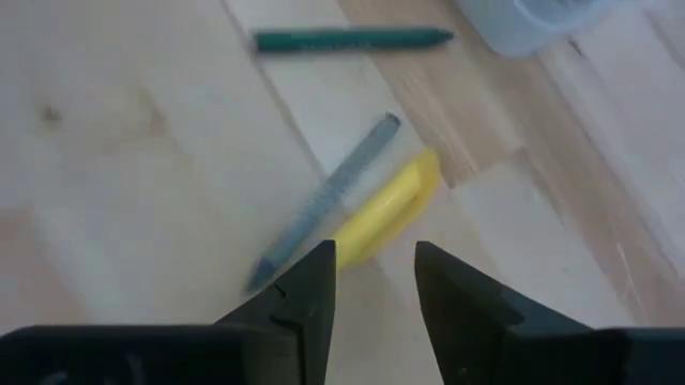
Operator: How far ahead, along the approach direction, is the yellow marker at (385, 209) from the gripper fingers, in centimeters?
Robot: 2.6
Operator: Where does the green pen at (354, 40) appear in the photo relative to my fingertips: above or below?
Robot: above
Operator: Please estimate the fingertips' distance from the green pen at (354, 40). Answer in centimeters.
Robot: 9.3
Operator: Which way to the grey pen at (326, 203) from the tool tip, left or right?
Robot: left
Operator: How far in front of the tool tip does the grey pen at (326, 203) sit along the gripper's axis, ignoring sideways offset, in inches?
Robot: 1.2
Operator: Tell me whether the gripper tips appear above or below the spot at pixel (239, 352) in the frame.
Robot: above
